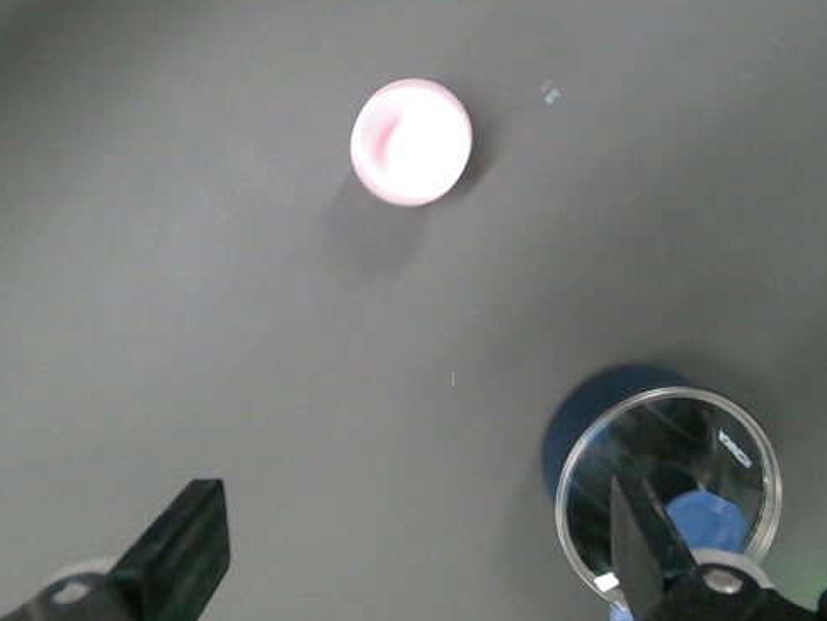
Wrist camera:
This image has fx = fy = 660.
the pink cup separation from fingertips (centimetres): 34
